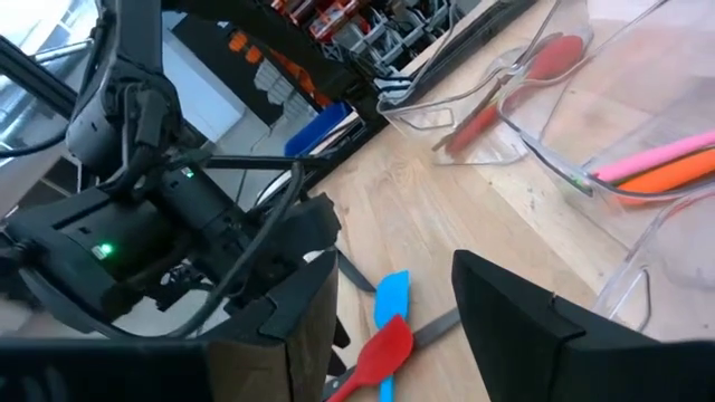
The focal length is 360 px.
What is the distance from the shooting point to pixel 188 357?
34 millimetres

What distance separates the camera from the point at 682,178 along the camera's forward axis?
0.25m

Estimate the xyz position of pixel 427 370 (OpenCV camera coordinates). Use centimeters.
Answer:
(5.7, 14.0, 29.7)

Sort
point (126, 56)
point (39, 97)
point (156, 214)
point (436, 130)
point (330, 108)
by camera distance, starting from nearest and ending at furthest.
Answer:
point (156, 214) < point (126, 56) < point (436, 130) < point (39, 97) < point (330, 108)

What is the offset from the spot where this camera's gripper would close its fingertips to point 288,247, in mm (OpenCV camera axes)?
(-63, 15, 160)

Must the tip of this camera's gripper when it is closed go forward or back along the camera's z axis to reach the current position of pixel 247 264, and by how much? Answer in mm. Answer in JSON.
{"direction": "forward", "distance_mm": 142}

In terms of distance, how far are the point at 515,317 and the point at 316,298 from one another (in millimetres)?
40

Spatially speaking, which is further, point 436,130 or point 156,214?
point 436,130

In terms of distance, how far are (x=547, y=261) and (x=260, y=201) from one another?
61.3cm

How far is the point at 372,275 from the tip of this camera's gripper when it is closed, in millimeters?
319

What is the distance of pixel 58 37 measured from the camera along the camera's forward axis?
135.78 inches

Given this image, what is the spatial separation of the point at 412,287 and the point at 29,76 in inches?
24.95

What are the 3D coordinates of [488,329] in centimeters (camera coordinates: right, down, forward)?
(3.0, 2.9, 8.1)

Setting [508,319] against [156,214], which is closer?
[508,319]

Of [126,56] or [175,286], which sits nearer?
[126,56]

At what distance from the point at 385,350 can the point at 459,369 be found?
2.59 inches

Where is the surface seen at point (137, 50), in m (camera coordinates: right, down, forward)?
(-0.172, -0.118, 0.275)

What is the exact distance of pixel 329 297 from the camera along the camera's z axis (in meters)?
0.09

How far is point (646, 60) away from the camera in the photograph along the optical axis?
352 mm

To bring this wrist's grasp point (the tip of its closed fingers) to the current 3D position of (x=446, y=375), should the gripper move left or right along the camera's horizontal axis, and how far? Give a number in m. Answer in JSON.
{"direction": "right", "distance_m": 0.059}

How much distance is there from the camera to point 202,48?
11.862 ft

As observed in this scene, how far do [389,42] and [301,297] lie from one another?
2224 mm

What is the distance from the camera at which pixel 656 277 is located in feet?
0.76

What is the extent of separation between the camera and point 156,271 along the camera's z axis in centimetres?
22.7

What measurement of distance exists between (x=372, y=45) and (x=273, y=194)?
160.1cm

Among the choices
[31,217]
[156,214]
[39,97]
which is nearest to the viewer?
[31,217]

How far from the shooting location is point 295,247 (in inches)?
10.61
